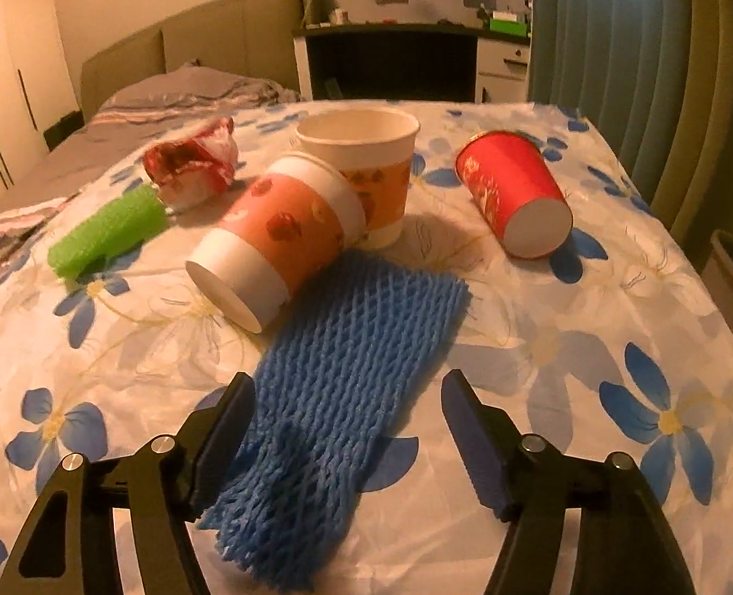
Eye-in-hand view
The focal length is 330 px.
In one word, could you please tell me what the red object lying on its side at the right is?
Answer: Cup
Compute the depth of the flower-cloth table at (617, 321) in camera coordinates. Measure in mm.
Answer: 166 millimetres.
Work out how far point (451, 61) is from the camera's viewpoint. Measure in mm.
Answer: 1072 millimetres.
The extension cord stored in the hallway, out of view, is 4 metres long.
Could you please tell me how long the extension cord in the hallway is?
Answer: 4 metres long
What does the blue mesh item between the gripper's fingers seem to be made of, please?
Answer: It seems to be made of soft plastic foam.
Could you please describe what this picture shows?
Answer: A two-fingered gripper reaches over a table with a floral cloth, on which lie paper cups, blue and green foam netting and a crumpled red and white wrapper, with a bed and a desk behind.
